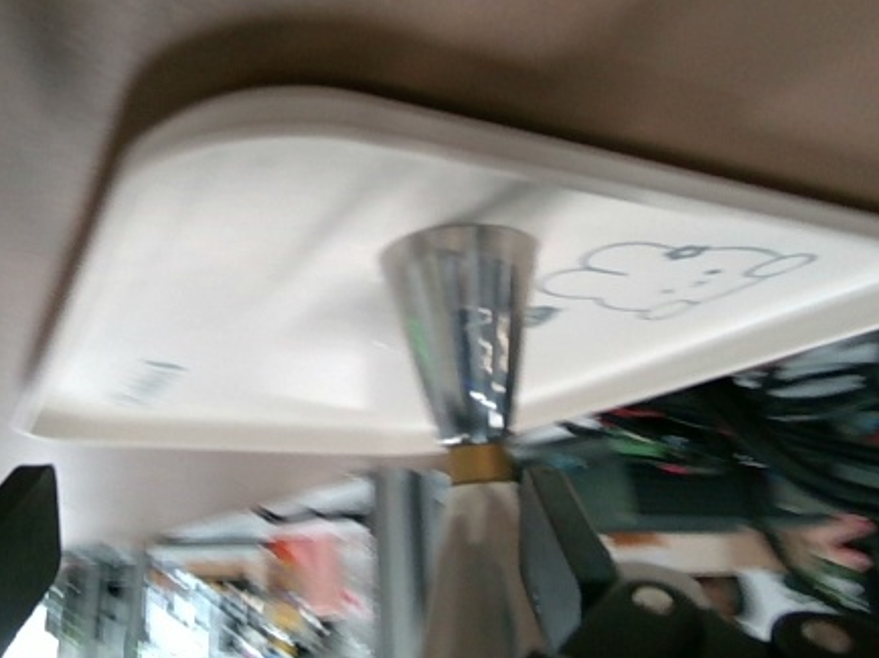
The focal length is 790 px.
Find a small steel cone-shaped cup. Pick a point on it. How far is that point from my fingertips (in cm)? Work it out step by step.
Where the fingertips would meet: at (289, 513), depth ≈ 16.4 cm
Small steel cone-shaped cup: at (460, 278), depth ≈ 18.6 cm
Ahead = object depth − fingertip depth = 18.6 − 16.4 = 2.2 cm
Right of the fingertips ≈ 3.9 cm
Down from the fingertips ≈ -4.8 cm
Straight-line distance = √(ahead² + right² + down²) = √(2.2² + 3.9² + (-4.8)²) = 6.6 cm
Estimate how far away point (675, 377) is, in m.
0.289
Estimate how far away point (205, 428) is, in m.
0.400
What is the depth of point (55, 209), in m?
0.177
